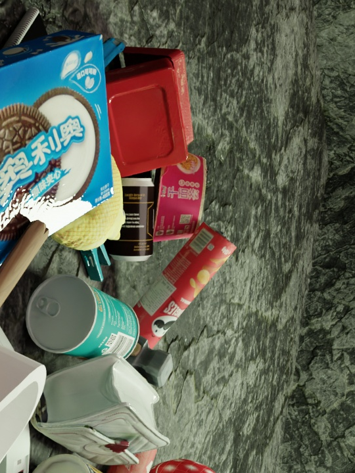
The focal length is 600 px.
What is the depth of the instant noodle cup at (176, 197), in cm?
102.6
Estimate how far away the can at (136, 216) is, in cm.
95.5
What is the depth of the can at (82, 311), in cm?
81.3
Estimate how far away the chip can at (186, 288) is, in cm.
98.4
